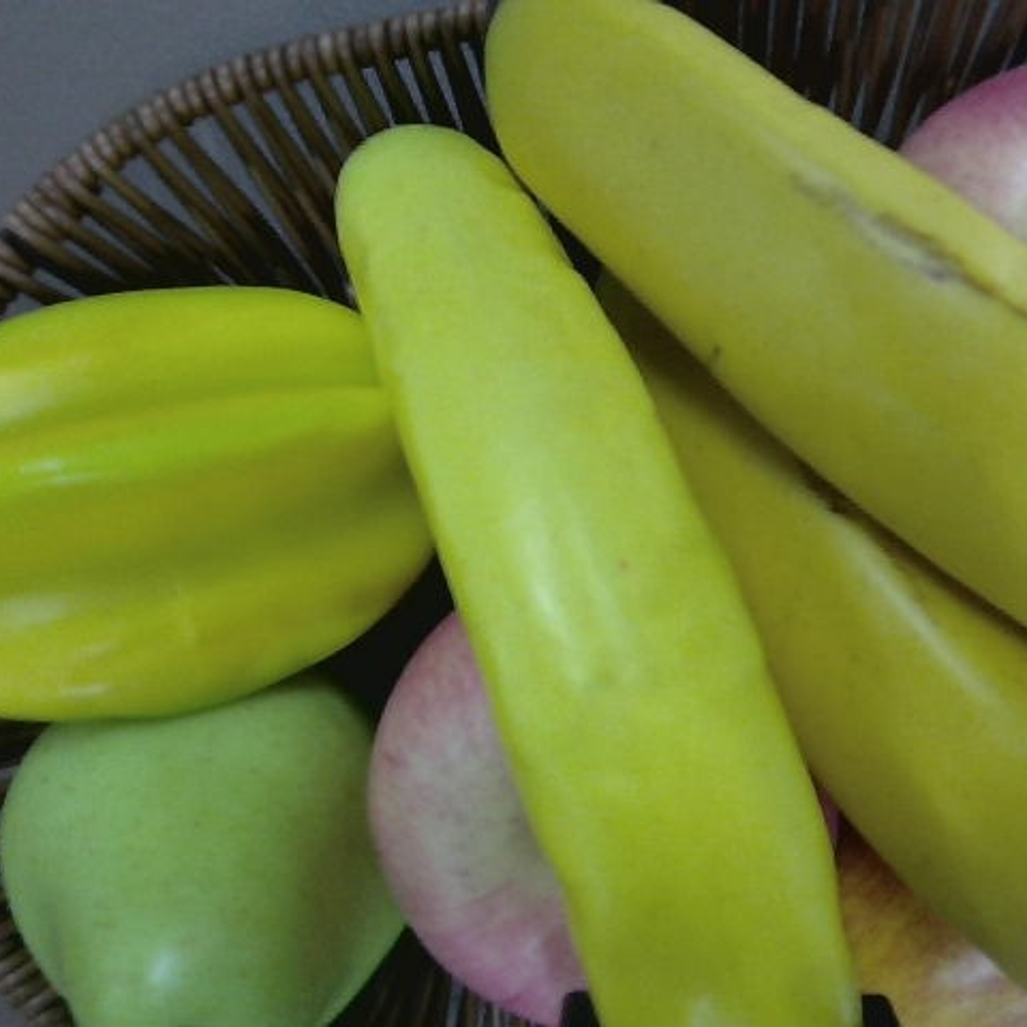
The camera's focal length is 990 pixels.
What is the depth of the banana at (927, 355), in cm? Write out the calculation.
Actual span ≈ 3.9 cm
Opposite edges: (836, 485), (1011, 237)
Span in the image = √((1011 − 836)² + (485 − 237)²) = 304 px
Distance from the camera = focal length × actual span ÷ span in the image = 990 × 3.9 ÷ 304 = 12.7 cm
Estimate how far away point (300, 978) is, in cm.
15.3
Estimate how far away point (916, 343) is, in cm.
12.3
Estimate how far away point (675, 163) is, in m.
0.14
